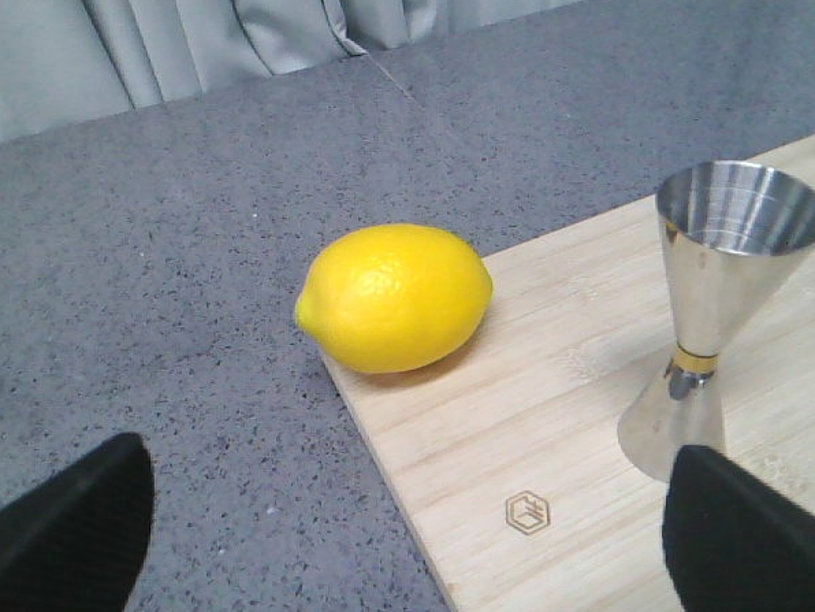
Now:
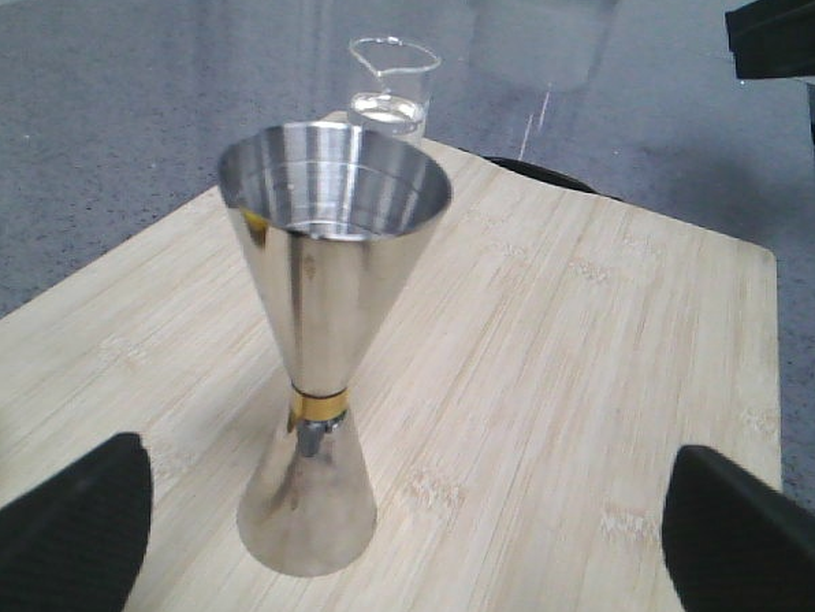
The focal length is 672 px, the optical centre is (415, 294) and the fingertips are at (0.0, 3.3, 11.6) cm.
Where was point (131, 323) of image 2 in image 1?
[594, 270]
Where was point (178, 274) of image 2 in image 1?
[640, 243]
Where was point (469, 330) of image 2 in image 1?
out of view
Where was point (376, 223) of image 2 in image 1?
[769, 240]
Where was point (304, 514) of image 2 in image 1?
[662, 435]
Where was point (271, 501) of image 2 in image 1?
[643, 419]
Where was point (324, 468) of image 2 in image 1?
[685, 410]
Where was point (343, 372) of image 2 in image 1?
[715, 343]
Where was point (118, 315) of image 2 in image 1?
[588, 262]
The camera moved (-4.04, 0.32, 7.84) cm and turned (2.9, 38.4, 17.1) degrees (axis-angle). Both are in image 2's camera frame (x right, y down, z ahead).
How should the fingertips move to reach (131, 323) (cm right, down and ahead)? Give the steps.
Same point in image 1: (594, 270)
Lens distortion: small, but the parallax is too slight for a reliable depth
Estimated depth ≈ 25.6 cm
Right of the camera = (x − centre x) × depth / focal length = (131 − 415) × 25.6 / 672 = -10.8 cm
Down from the camera = (y − centre y) × depth / focal length = (323 − 294) × 25.6 / 672 = 1.1 cm
From the fingertips = (right, down, depth) − fingertips = (-10.8, 1.1, 25.6) − (0.0, 3.3, 11.6) = (-10.8, -2.2, 14.0) cm
Between the fingers? no
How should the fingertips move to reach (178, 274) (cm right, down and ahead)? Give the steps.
Same point in image 1: (640, 243)
Lens distortion: small, but the parallax is too slight for a reliable depth
Estimated depth ≈ 28.3 cm
Right of the camera = (x − centre x) × depth / focal length = (178 − 415) × 28.3 / 672 = -10.0 cm
Down from the camera = (y − centre y) × depth / focal length = (274 − 294) × 28.3 / 672 = -0.8 cm
From the fingertips = (right, down, depth) − fingertips = (-10.0, -0.8, 28.3) − (0.0, 3.3, 11.6) = (-10.0, -4.1, 16.7) cm
Between the fingers? no
